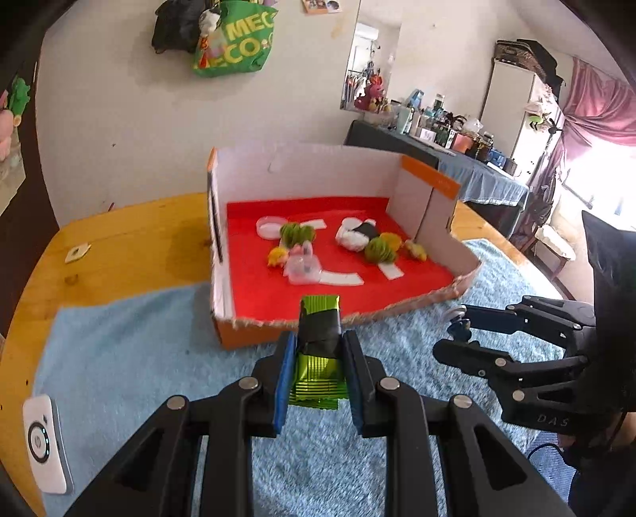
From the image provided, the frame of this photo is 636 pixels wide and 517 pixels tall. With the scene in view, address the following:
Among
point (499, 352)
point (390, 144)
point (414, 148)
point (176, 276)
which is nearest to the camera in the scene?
point (499, 352)

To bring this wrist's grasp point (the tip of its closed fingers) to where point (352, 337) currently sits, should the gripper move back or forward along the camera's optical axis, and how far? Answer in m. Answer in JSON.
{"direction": "back", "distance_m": 0.019}

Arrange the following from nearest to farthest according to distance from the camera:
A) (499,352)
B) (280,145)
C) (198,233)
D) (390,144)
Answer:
(499,352) → (280,145) → (198,233) → (390,144)

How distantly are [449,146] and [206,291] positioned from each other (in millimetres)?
1524

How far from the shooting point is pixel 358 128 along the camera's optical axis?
1152 mm

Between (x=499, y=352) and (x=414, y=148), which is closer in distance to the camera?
(x=499, y=352)

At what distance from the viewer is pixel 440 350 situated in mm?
141

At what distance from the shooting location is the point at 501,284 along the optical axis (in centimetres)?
30.2

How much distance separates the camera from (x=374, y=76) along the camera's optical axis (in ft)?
3.336

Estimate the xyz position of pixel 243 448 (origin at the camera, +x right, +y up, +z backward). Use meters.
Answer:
(-0.020, -0.046, -0.051)

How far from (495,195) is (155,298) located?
1530mm

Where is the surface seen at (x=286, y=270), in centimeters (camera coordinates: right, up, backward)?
(-3.3, 0.6, -24.4)

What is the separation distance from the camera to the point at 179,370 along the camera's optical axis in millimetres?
164

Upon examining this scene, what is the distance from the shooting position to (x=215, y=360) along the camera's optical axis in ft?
0.583

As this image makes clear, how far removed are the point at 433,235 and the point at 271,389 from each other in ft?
1.007

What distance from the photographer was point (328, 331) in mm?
119

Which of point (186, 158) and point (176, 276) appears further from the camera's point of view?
point (186, 158)

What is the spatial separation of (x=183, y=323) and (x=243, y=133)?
1168 mm

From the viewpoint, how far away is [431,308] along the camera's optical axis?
9.86 inches

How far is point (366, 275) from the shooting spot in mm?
273

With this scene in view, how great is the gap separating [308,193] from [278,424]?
31.7cm

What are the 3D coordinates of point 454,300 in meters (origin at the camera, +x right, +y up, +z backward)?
(0.166, -0.030, -0.264)

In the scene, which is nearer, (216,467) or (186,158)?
(216,467)

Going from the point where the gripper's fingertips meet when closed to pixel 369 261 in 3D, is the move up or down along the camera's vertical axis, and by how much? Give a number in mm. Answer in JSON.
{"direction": "up", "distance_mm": 53}

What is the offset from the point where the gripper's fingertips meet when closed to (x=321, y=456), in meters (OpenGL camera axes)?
(0.002, -0.090, -0.005)

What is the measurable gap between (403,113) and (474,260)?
1156 millimetres

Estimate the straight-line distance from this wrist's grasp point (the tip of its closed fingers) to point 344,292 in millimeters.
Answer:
119
